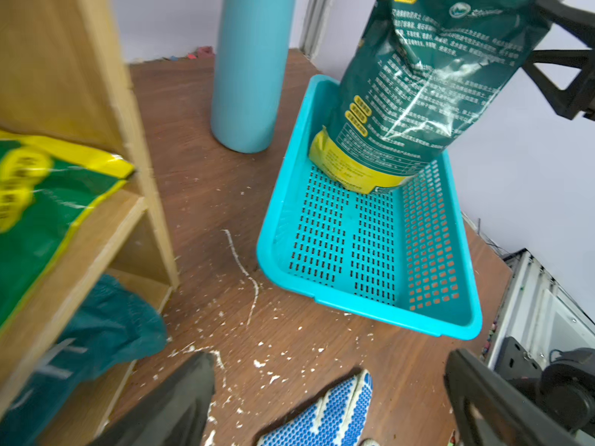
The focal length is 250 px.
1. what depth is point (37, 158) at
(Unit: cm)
About 12.3 cm from the camera.
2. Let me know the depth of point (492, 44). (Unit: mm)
Looks like 244 mm.
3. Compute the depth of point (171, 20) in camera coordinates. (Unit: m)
Roughly 0.475 m.
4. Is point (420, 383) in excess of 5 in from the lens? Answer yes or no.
yes
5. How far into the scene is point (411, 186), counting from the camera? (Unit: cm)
The camera is 45.6 cm from point (411, 186).
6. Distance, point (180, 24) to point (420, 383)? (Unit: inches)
approx 26.7 in
